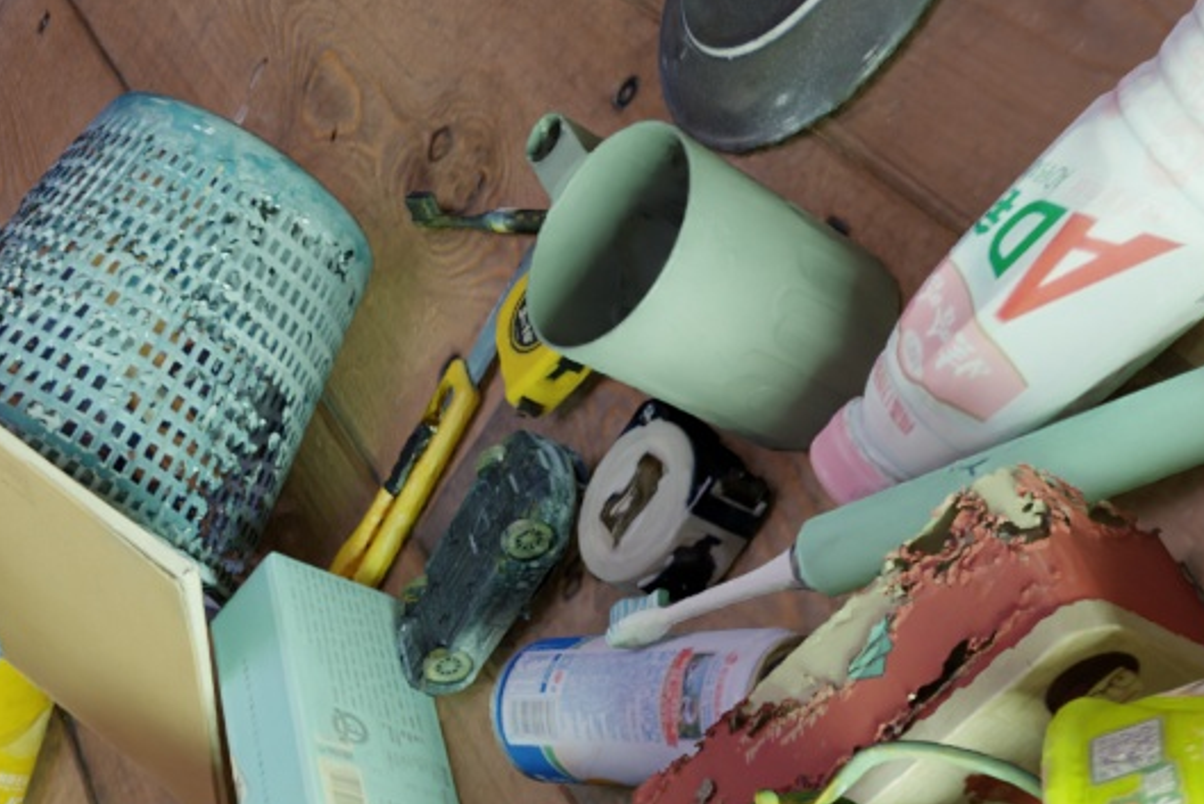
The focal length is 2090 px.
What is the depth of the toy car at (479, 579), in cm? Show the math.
Opposite edges: (560, 444), (417, 689)
Actual span ~ 11.4 cm
Apparent span = sqrt((560 - 417)**2 + (689 - 444)**2) = 284 px
Distance = focal length * actual span / apparent span = 2090 * 11.4 / 284 = 83.9 cm
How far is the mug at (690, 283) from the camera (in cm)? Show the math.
Opposite edges: (527, 149), (891, 331)
Actual span ~ 14.3 cm
Apparent span = sqrt((891 - 527)**2 + (331 - 149)**2) = 407 px
Distance = focal length * actual span / apparent span = 2090 * 14.3 / 407 = 73.4 cm
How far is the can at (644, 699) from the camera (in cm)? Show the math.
Opposite edges: (500, 673), (779, 658)
Actual span ~ 9.4 cm
Apparent span = sqrt((779 - 500)**2 + (673 - 658)**2) = 279 px
Distance = focal length * actual span / apparent span = 2090 * 9.4 / 279 = 70.4 cm
